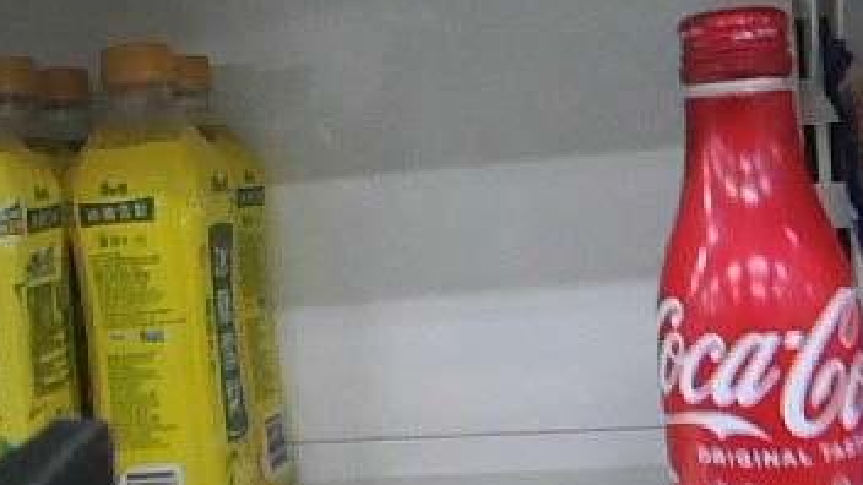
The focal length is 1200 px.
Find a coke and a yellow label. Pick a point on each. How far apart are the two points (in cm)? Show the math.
Coke: at (763, 375), depth ≈ 28.6 cm
Yellow label: at (148, 192), depth ≈ 48.4 cm
Offset in the image plane ≈ 20.9 cm
Depth offset = 48.4 - 28.6 = 19.8 cm
Total distance = sqrt(offset in the image plane^2 + depth offset^2) = sqrt(20.9^2 + 19.8^2) = 28.8 cm
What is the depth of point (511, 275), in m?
0.583
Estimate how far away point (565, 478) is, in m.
0.568
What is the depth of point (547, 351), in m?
0.582
